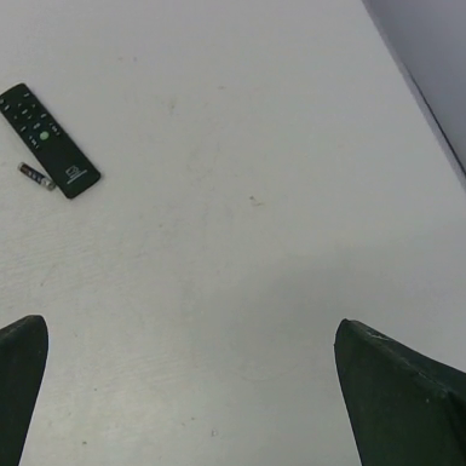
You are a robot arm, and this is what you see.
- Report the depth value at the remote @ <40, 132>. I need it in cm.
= 47.0
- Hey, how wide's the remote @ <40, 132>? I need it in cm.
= 3.7
